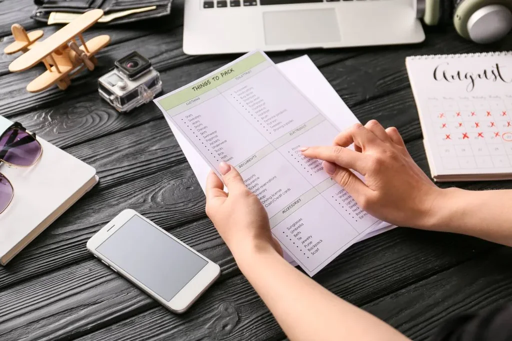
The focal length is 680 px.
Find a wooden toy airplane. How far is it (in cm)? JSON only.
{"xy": [57, 51], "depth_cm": 89.7}
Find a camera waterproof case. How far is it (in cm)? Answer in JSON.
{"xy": [130, 83], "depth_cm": 88.3}
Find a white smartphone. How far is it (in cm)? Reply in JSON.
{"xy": [153, 260], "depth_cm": 75.7}
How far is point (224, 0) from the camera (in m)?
1.004
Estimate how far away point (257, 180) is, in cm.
79.2
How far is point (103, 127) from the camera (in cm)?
88.5
